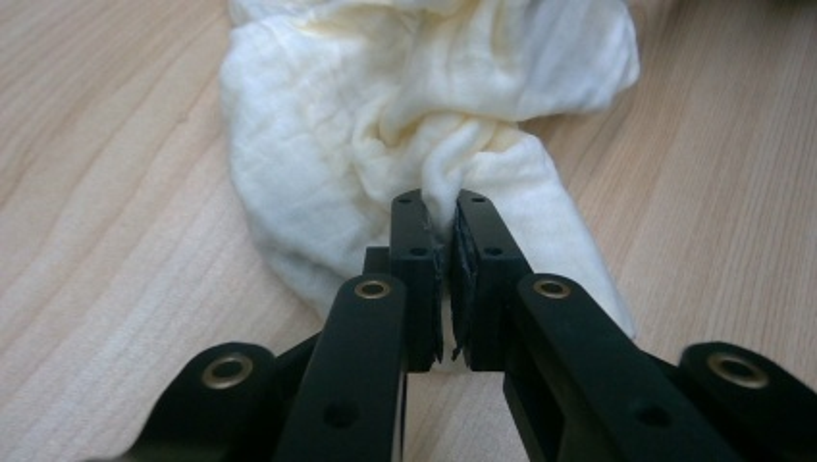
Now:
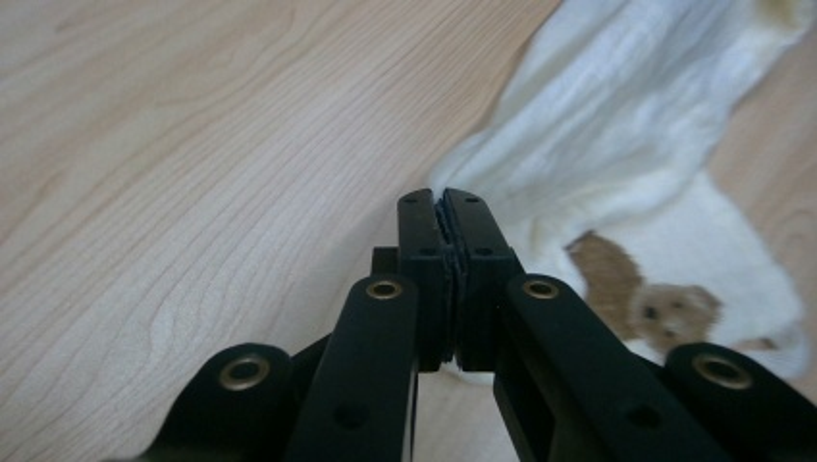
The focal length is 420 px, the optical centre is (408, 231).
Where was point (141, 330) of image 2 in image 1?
out of view
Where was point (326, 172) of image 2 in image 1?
[85, 48]
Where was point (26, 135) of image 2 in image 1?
out of view
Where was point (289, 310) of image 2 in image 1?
[28, 188]
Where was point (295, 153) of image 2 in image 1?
[46, 31]
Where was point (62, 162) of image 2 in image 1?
out of view
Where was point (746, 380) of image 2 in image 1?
on the gripper
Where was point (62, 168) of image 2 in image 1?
out of view
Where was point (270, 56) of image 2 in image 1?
out of view
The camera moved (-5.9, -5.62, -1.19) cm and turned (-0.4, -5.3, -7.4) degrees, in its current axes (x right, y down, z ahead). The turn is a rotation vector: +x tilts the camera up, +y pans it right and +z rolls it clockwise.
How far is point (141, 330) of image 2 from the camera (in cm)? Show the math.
Same point in image 1: out of view, so can't triangulate
Depth by eye ≈ 14.2 cm
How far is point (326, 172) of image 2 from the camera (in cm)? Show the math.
Same point in image 1: (85, 48)
Lens distortion: small
With the camera's turn undone = (85, 48) rotated by (0.4, 5.3, 7.4) degrees = (166, 20)
Shift in x = 166 − 326 = -160 px
Pixels from centre = 166 − 408 = -242 px
Depth = (focal length × move right − pixels from centre × move ahead) ÷ shift = (420 × (-5.9) − (-242) × (-1.19)) ÷ (-160) = (-2478 − 287.98) ÷ (-160) = -2765.98 ÷ (-160) = 17.3 cm
